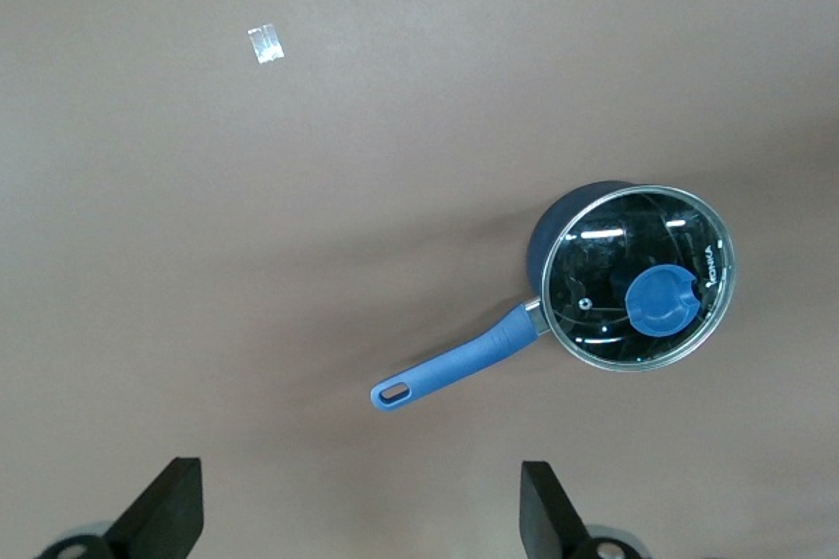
Question: The blue knob at (661,301) vs. the small white tag at (268,48) — which is nearer the gripper?
A) the small white tag B) the blue knob
Answer: B

Question: How far away along the pointing direction is the lid at (639,271) from the gripper fingertips?
A) 7.1 inches B) 4.4 inches C) 18.5 inches D) 11.5 inches
Answer: D

Question: Tell me which way, left or right, the TCP should go for the lid at (639,271).
A) right B) left
Answer: A

